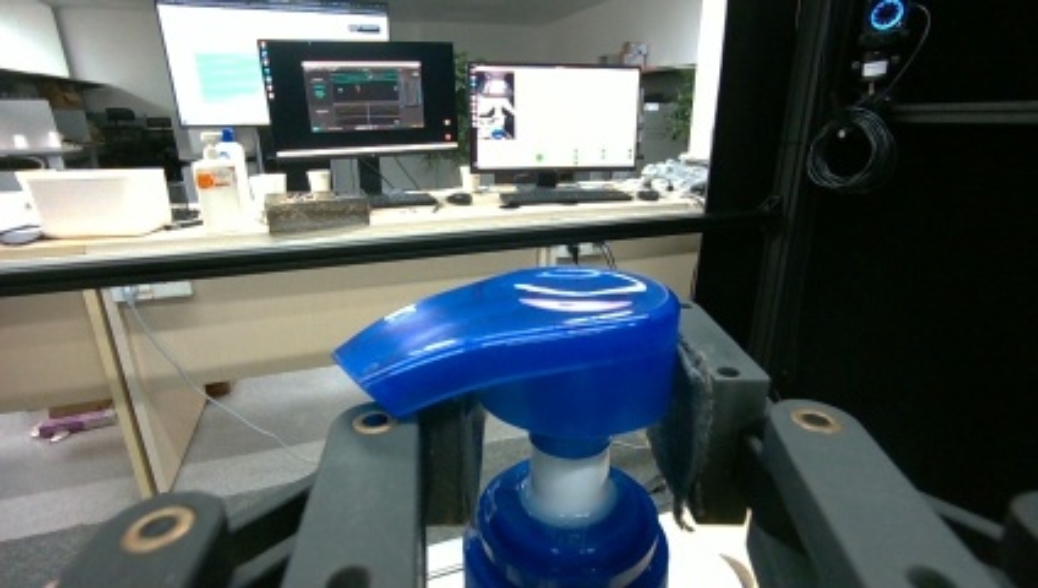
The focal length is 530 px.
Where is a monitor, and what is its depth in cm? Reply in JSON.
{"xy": [552, 113], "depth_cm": 181.9}
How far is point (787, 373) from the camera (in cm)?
145.2
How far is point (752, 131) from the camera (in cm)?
127.2
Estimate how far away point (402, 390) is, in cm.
7.4
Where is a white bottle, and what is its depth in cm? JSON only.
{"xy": [214, 172], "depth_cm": 129.7}
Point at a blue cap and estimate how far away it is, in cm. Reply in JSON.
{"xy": [549, 339], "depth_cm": 7.4}
